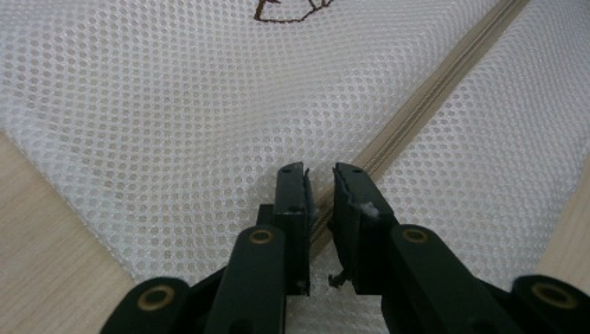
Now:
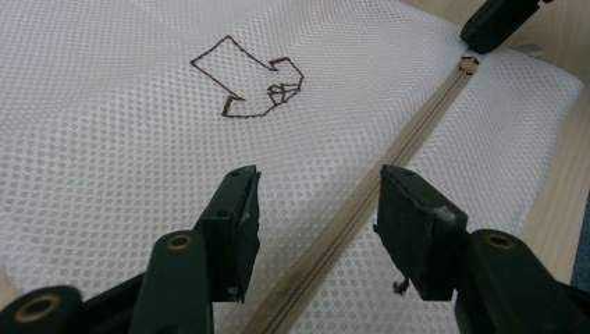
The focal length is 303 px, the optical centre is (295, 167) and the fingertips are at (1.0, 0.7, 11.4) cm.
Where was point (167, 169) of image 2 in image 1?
[197, 74]
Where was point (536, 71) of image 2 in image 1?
out of view
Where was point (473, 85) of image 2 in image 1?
out of view
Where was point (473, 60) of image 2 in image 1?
out of view
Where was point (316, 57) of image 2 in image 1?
out of view
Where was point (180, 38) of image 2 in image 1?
out of view
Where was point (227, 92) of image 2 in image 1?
out of view
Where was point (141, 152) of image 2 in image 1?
[167, 54]
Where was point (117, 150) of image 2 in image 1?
[141, 51]
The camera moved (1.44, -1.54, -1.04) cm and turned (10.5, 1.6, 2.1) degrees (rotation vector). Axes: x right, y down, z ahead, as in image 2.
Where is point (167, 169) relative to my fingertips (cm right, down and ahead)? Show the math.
In image 1: (197, 74)
Lens distortion: small
Without the rotation = (197, 74) rotated by (-10.5, -1.6, -2.1) degrees = (189, 135)
Disparity in y = 135 − 169 = -34 px
Pixels from centre = 135 − 167 = -32 px
Depth = (focal length × move down − pixels from centre × move ahead) / disparity = (303 × (-1.54) − (-32) × (-1.04)) / (-34) = (-466.62 − 33.28) / (-34) = -499.9 / (-34) = 14.7 cm
Right of the camera = (x − centre x) × depth / focal length = (167 − 295) × 14.7 / 303 = -6.2 cm
Down from the camera = (y − centre y) × depth / focal length = (169 − 167) × 14.7 / 303 = 0.1 cm
From the fingertips = (right, down, depth) − fingertips = (-6.2, 0.1, 14.7) − (1.0, 0.7, 11.4) = (-7.2, -0.6, 3.3) cm
If I closed now, would that point be between the fingertips? no
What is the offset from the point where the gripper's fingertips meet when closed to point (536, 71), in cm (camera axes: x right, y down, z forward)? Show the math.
In image 1: out of view, so can't triangulate
Estimated depth ≈ 20.8 cm
Right of the camera ≈ 16.8 cm
Down from the camera ≈ -6.6 cm
From the fingertips = (right, down, depth) − fingertips = (16.8, -6.6, 20.8) − (1.0, 0.7, 11.4) = (15.8, -7.3, 9.4) cm
If I closed now, would that point be between the fingertips? no
